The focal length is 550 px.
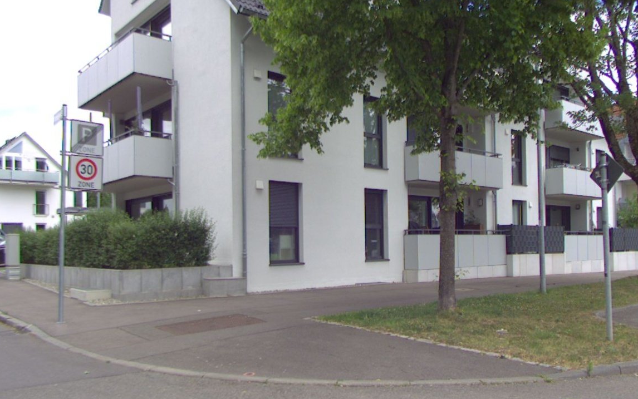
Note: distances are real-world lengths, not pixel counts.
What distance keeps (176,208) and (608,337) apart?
11.7 metres

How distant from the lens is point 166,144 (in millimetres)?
16269

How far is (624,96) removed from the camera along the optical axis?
14.3 metres

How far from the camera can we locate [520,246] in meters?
21.0

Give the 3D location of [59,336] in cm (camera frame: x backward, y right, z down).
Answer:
(-842, -404, 204)

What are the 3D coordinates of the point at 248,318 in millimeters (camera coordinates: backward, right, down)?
(-9522, -1236, 1999)

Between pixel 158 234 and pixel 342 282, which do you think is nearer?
pixel 158 234

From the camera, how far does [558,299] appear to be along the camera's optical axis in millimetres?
12479

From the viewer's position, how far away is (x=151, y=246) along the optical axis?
41.0 feet

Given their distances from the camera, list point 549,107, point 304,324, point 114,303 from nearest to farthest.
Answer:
1. point 304,324
2. point 114,303
3. point 549,107

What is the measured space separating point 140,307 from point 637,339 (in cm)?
854

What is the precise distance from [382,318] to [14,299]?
854 cm

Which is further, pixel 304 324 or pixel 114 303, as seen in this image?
pixel 114 303

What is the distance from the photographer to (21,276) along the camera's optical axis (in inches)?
713

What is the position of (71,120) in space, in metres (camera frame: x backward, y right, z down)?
(-9.84, -4.39, -1.34)

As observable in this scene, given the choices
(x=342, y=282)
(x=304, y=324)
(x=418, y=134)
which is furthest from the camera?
(x=342, y=282)

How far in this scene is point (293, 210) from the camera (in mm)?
15323

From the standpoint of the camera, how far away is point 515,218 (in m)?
23.0

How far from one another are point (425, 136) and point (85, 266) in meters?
8.81

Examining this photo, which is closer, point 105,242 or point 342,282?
point 105,242

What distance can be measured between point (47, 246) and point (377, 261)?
1005 centimetres

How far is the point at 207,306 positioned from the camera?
1087cm

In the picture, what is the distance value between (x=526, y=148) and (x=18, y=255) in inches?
775
